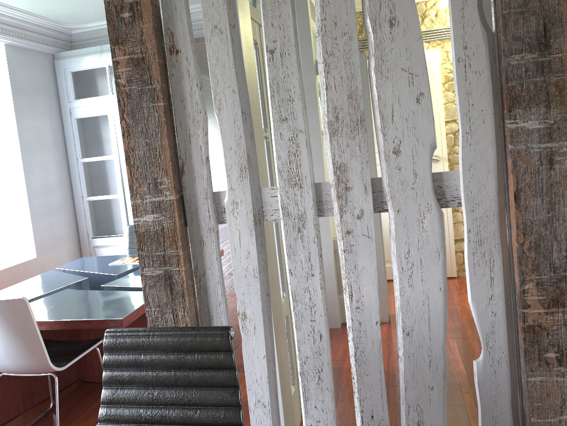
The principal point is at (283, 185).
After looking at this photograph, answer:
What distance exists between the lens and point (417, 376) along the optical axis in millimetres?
1660

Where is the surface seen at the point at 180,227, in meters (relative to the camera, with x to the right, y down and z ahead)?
(-0.37, 0.15, 1.75)

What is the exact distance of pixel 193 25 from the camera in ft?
17.2

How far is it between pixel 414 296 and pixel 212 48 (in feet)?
3.56

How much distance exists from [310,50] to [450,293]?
8.40ft

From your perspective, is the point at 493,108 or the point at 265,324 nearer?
the point at 493,108

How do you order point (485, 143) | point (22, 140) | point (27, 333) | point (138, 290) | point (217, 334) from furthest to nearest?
1. point (22, 140)
2. point (138, 290)
3. point (27, 333)
4. point (485, 143)
5. point (217, 334)

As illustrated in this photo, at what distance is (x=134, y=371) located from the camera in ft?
4.92

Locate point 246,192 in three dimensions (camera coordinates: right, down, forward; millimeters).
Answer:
(-129, 25, 1722)

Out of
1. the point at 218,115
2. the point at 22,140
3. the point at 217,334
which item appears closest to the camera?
the point at 217,334

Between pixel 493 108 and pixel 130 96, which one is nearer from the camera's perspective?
pixel 493 108

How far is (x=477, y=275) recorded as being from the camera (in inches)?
62.3

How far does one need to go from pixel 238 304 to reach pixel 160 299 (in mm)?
287

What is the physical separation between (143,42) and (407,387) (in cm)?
149

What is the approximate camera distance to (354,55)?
159 centimetres

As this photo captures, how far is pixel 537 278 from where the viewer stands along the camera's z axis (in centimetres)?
150

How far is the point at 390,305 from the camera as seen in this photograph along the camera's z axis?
441cm

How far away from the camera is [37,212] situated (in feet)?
16.2

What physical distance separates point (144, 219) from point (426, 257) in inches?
39.0

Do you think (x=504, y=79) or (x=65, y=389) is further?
(x=65, y=389)

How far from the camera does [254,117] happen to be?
203cm

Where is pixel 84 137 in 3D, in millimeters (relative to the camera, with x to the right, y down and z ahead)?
(-2352, -569, 5792)

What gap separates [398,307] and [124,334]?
0.89m
